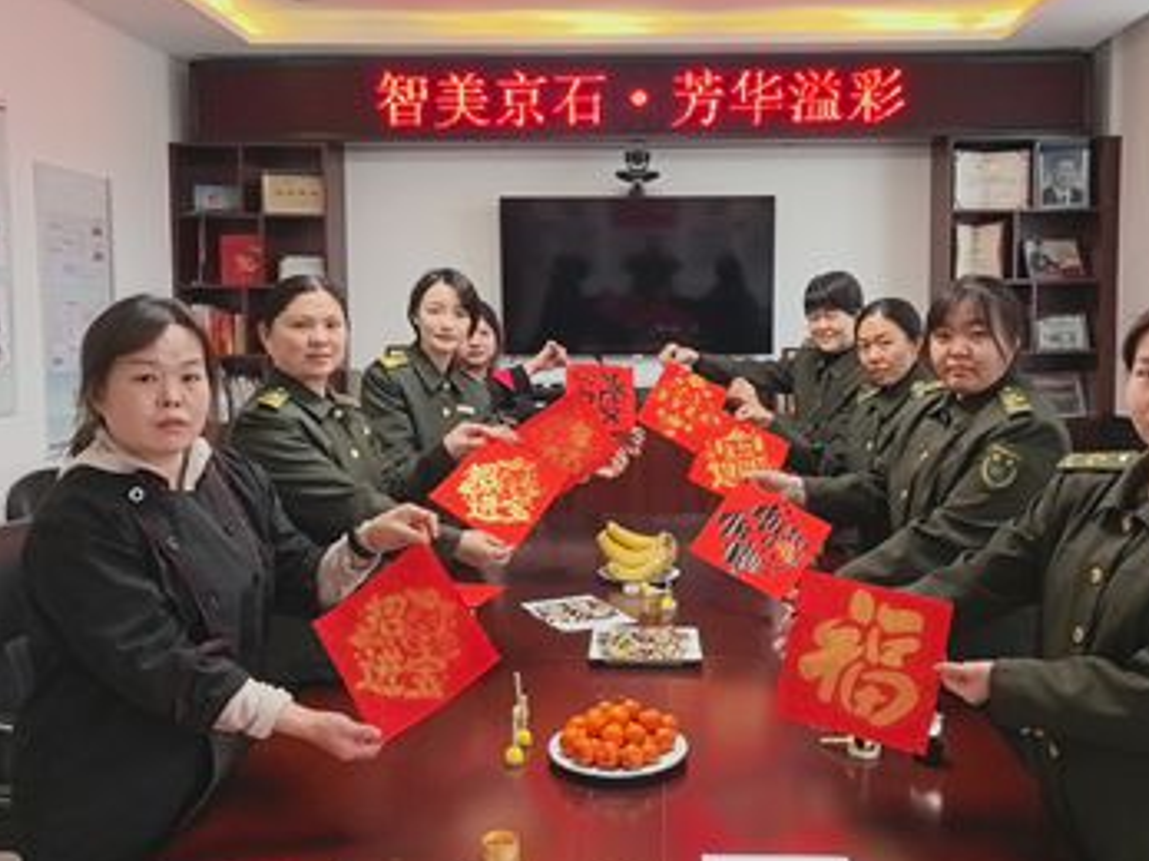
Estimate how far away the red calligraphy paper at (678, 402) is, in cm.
330.0
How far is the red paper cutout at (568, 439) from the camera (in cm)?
280.0
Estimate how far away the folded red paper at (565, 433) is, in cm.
280.0
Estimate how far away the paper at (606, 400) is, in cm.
340.0
